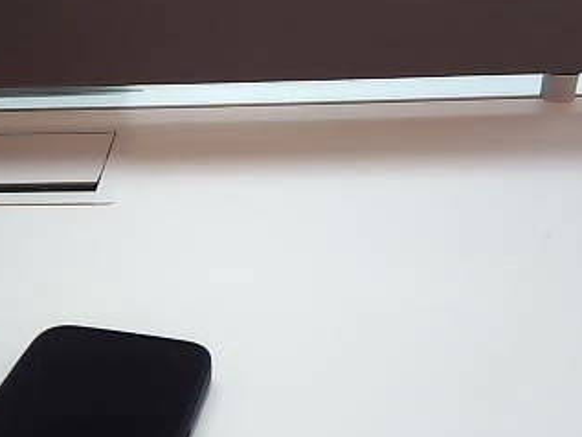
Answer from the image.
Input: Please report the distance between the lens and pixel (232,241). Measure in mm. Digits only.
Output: 454
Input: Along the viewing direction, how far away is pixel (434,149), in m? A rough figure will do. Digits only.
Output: 0.56
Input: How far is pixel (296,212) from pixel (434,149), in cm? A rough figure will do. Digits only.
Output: 13
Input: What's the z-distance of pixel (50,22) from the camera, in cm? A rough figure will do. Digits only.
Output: 58
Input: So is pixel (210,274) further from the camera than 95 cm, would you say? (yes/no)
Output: no
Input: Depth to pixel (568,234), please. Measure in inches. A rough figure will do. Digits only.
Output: 18
